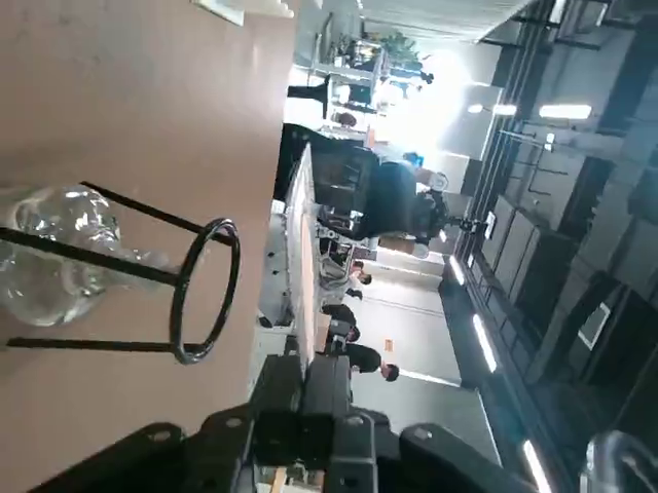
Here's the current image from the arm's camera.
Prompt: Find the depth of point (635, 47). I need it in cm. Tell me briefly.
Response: Point (635, 47) is at a depth of 392.1 cm.

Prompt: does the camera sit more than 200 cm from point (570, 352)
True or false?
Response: true

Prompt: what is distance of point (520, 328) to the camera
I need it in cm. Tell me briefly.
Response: In this image, the depth of point (520, 328) is roughly 518.1 cm.

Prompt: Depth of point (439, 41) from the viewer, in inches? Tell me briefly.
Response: Point (439, 41) sits 239.4 in from the camera.

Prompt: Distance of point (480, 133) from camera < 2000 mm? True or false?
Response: false

